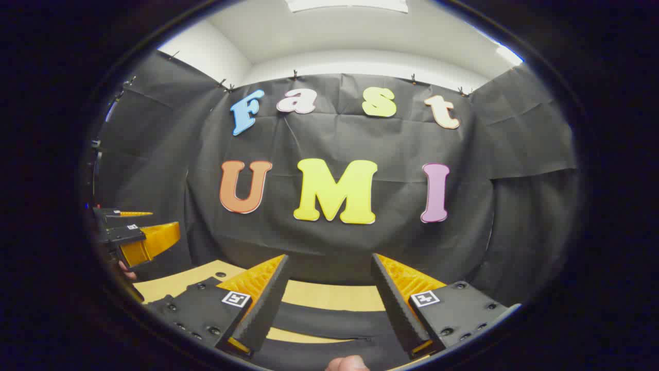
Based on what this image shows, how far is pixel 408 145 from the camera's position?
73.0 cm

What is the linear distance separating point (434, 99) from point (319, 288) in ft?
4.647

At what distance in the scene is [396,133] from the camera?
74.9 cm

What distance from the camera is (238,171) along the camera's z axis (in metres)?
0.743

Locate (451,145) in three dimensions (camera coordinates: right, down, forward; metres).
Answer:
(0.678, -0.287, 0.703)

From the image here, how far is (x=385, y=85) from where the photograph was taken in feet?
2.647

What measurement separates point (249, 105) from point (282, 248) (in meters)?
0.951

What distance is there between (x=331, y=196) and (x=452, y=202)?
0.611 m

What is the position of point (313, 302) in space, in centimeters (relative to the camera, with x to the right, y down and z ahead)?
(-6.8, 50.5, 50.6)

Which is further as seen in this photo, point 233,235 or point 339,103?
point 339,103

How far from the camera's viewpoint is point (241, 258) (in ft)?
2.242

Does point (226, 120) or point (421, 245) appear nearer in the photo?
point (421, 245)

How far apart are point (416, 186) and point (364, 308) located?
633 millimetres

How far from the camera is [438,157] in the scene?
0.700 meters

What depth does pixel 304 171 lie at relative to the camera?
0.734 m

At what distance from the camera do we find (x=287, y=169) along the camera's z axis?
2.468 feet

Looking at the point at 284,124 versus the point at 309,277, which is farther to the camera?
the point at 284,124

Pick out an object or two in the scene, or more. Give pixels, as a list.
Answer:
- jeans (324, 315)
